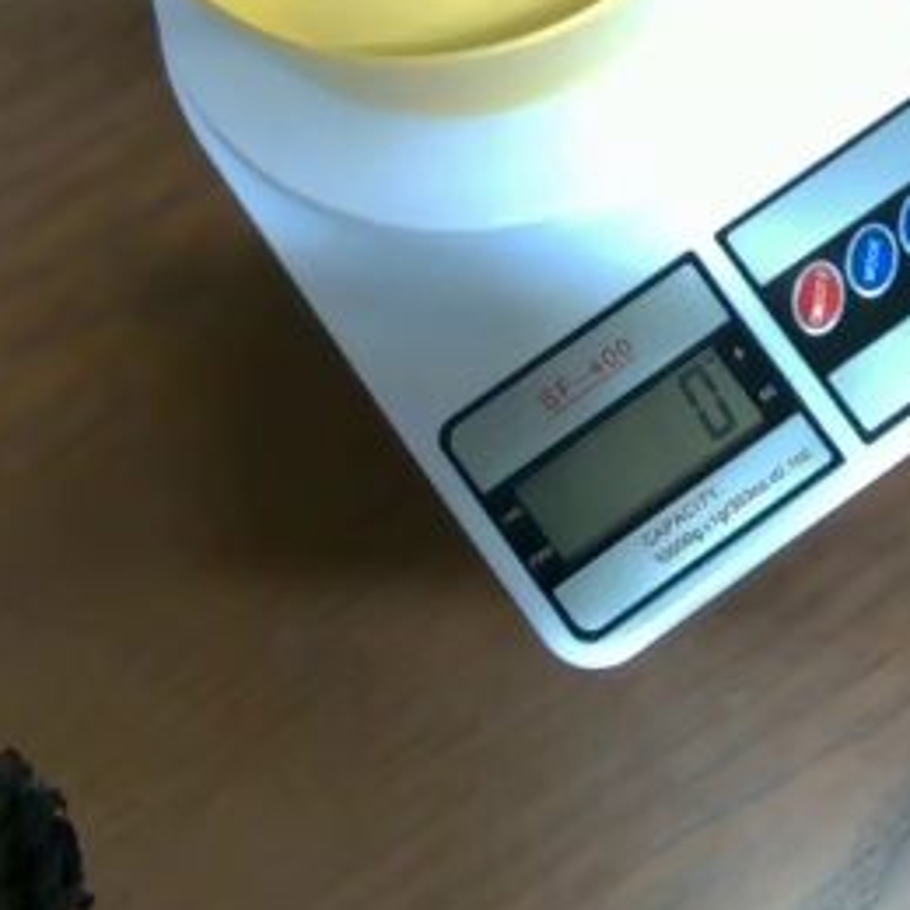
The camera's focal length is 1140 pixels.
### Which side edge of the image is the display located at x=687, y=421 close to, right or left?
Right

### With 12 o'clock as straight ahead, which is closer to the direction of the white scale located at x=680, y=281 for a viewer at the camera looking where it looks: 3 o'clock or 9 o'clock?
3 o'clock

